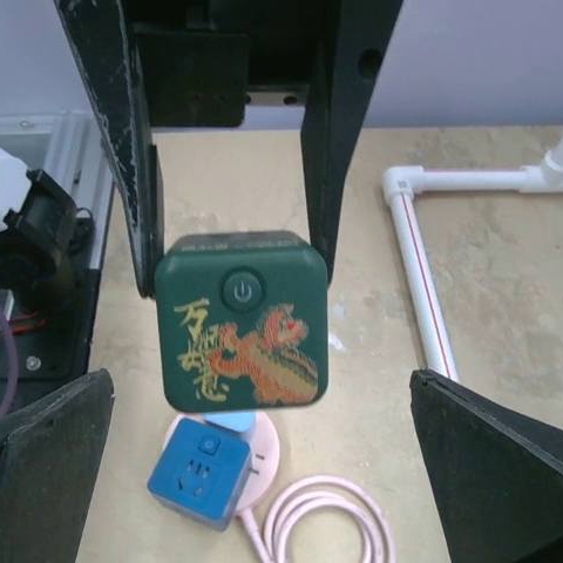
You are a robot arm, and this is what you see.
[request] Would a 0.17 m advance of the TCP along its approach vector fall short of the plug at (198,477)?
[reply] no
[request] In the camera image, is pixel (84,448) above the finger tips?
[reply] No.
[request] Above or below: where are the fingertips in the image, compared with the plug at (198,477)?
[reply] In the image, the fingertips are above the plug at (198,477).
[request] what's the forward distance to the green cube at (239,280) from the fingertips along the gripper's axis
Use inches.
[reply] Something like 1.2 in.
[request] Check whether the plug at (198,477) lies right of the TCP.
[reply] no
